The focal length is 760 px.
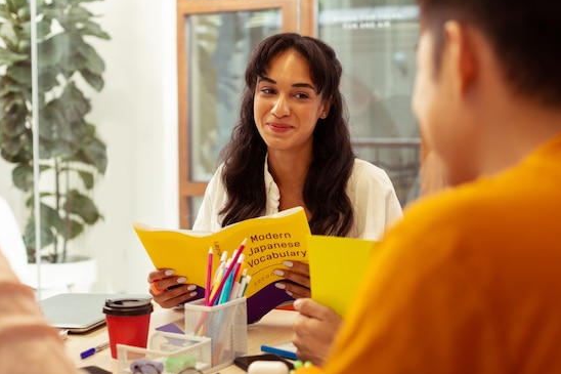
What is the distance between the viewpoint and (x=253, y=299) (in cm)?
171

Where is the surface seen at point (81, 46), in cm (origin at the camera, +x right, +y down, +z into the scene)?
(-102, -72, 387)

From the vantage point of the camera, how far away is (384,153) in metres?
3.59

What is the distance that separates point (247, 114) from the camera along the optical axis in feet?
8.14

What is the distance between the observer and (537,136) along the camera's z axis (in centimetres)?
64

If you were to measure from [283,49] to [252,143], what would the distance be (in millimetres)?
322

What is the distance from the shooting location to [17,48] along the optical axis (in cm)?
372

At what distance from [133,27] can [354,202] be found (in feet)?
7.28

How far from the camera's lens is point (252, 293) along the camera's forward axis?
1.70m

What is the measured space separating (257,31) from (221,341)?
2.56m

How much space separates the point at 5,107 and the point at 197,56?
985 millimetres

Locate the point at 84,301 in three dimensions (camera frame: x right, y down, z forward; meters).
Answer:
(-0.51, 0.30, 1.96)

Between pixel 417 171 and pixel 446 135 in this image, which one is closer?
pixel 446 135

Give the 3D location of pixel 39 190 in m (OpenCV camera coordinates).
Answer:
(-1.22, 0.02, 3.82)

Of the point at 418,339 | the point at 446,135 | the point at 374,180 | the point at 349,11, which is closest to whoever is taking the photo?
the point at 418,339

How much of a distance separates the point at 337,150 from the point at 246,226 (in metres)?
0.82

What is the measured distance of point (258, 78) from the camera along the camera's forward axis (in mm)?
2396

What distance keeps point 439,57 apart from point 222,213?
1.70 m

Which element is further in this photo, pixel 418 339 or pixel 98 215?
pixel 98 215

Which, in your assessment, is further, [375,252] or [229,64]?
[229,64]

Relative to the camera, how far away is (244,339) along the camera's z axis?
1.49 meters

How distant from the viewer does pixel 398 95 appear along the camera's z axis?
11.6 feet

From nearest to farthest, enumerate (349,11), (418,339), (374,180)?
1. (418,339)
2. (374,180)
3. (349,11)
